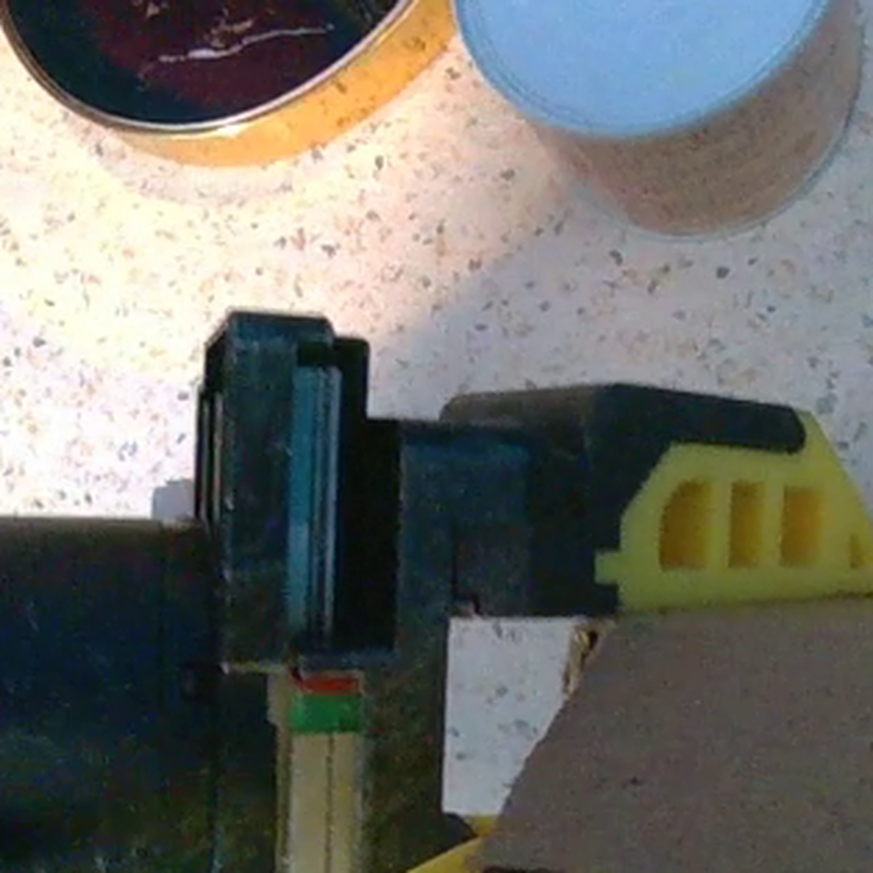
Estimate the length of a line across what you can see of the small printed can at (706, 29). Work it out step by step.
Real size ≈ 7.8 cm
Endpoints: (460, 29), (860, 29)
Size in the image = 860 - 460 = 400 px
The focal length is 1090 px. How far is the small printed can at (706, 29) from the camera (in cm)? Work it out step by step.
Distance = focal length × real size / size in the image = 1090 × 7.8 / 400 = 21.3 cm
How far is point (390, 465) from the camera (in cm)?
10.6
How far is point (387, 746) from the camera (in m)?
0.106
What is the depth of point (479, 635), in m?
0.262
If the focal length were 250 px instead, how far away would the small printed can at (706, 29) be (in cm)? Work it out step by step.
Distance = focal length × real size / size in the image = 250 × 7.8 / 400 = 4.9 cm
